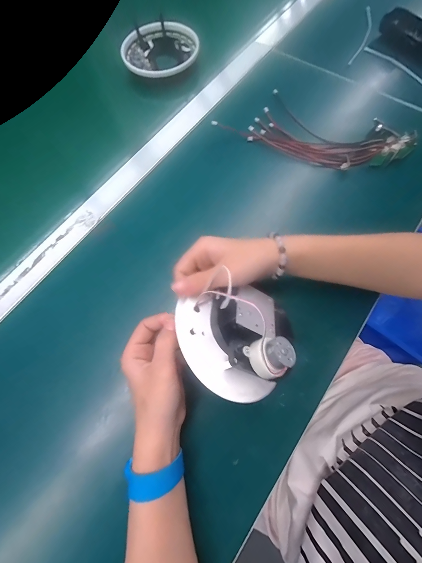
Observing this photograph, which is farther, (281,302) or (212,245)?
(281,302)

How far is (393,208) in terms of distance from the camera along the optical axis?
35.4 cm

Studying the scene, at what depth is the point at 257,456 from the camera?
0.244 meters

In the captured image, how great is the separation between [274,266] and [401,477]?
0.227 m

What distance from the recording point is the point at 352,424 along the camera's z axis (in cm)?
30.1

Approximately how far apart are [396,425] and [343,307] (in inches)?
5.51

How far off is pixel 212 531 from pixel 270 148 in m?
0.462

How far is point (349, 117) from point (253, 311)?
1.321 feet

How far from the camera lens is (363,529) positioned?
19.4 cm

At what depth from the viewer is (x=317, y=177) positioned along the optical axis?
1.181ft

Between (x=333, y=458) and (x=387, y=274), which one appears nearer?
(x=387, y=274)

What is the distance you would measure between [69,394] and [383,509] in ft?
1.221

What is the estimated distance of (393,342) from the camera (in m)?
0.676

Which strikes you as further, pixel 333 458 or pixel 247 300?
pixel 333 458

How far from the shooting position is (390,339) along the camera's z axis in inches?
26.65

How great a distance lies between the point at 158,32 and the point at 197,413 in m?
0.623

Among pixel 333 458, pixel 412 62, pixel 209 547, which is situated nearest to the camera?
pixel 209 547

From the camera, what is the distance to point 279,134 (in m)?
0.363

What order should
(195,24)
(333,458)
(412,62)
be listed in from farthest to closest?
(195,24)
(412,62)
(333,458)

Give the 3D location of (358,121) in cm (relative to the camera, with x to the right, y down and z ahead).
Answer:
(24.3, -26.4, 39.0)

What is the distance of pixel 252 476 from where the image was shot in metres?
0.237

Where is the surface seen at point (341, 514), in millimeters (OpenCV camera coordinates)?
(117, 210, 214)

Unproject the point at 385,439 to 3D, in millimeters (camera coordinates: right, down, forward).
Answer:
(190, 172, 258)
